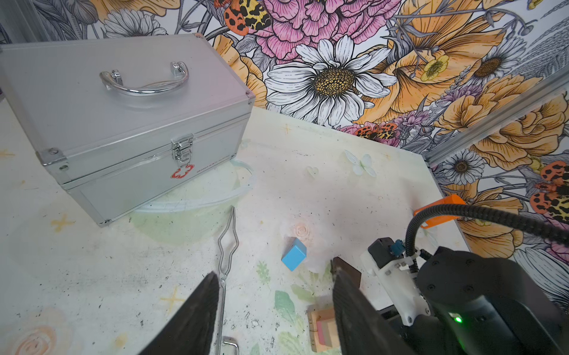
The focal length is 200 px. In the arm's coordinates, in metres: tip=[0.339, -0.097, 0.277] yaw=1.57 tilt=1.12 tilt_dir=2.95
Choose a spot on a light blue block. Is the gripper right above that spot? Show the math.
Light blue block: pixel (295, 255)
Spot straight below the gripper: (210, 311)
Gap right in the image ≈ 0.133 m
Gap up in the image ≈ 0.081 m
Image right, in the arm's axes = (cos(yaw), sin(yaw)) = (cos(1.57), sin(1.57)) = (0.001, 1.000)
Image up, in the arm's axes = (-sin(yaw), cos(yaw)) = (-1.000, 0.001)
Move = gap right × image right + gap up × image up = 0.133 × (0.001, 1.000) + 0.081 × (-1.000, 0.001) = (-0.081, 0.133) m
New position = tip + move = (0.339, -0.097) + (-0.081, 0.133) = (0.258, 0.036) m
Length of the move = √((-0.081)² + 0.133²) = 0.156 m
Lined up (within 0.02 m)? 0.156 ≥ 0.02, so no
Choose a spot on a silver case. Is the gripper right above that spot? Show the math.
Silver case: pixel (103, 136)
Spot straight below the gripper: (210, 311)
Gap right in the image ≈ -0.146 m
Gap up in the image ≈ 0.131 m
Image right, in the arm's axes = (cos(yaw), sin(yaw)) = (cos(1.57), sin(1.57)) = (0.001, 1.000)
Image up, in the arm's axes = (-sin(yaw), cos(yaw)) = (-1.000, 0.001)
Move = gap right × image right + gap up × image up = -0.146 × (0.001, 1.000) + 0.131 × (-1.000, 0.001) = (-0.131, -0.146) m
New position = tip + move = (0.339, -0.097) + (-0.131, -0.146) = (0.208, -0.243) m
Length of the move = √((-0.131)² + (-0.146)²) = 0.196 m
Lined up (within 0.02 m)? 0.196 ≥ 0.02, so no
